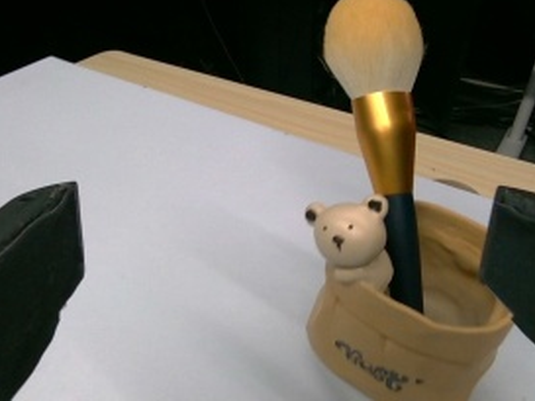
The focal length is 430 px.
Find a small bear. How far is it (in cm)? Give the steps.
Position in the image: (349, 229)
Opposite edges: (346, 205), (353, 281)
Size in the image = √((353 - 346)² + (281 - 205)²) = 76 px
Physical size ≈ 3.1 cm
Distance = focal length × physical size / size in the image = 430 × 3.1 / 76 = 17.5 cm
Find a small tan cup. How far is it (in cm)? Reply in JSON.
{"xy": [414, 356], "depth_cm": 16.6}
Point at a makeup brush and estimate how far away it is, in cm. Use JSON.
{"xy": [373, 44], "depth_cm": 18.2}
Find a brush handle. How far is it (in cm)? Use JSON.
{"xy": [402, 220], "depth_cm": 18.3}
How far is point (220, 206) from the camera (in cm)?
32.6
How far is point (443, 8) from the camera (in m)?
1.292
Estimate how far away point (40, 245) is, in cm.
7.1
